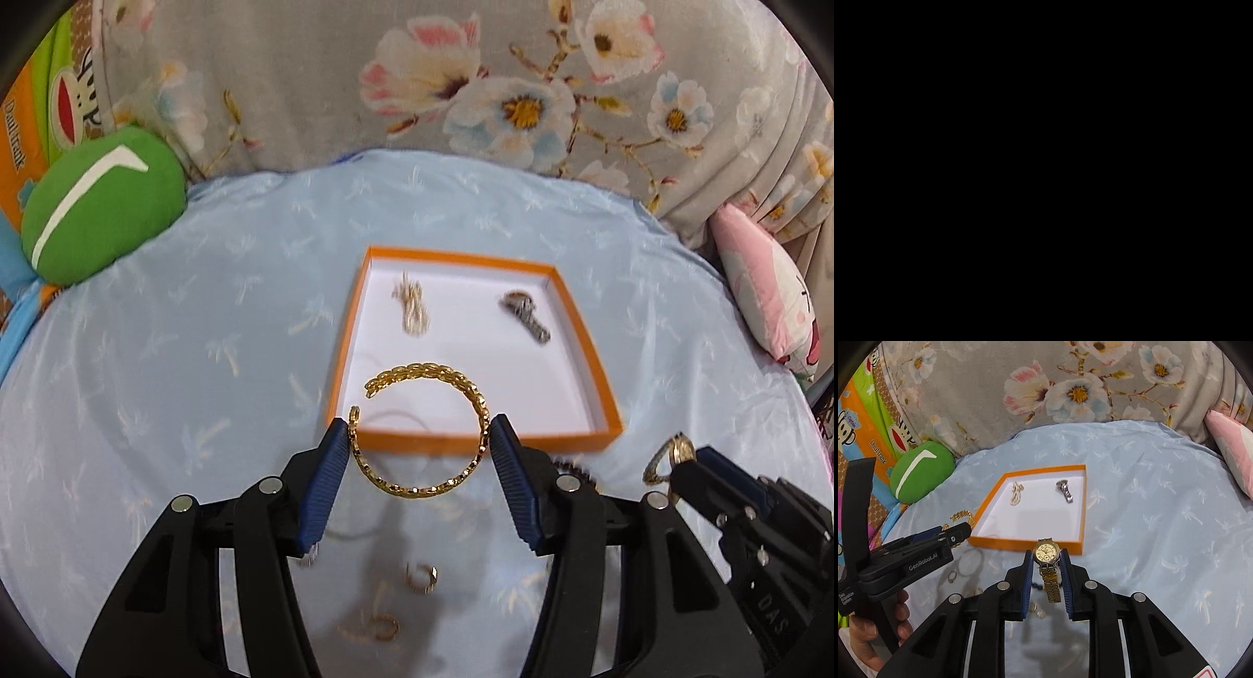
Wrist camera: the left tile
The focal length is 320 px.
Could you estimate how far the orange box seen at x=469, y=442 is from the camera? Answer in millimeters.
Its depth is about 188 millimeters.
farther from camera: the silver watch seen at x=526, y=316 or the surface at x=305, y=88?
Farther: the surface at x=305, y=88
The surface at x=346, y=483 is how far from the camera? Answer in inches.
Looks like 7 inches.
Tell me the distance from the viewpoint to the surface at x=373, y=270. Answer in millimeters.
About 336 millimeters from the camera.
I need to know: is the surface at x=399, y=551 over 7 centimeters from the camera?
Yes.
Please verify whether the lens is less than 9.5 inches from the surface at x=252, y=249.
No.
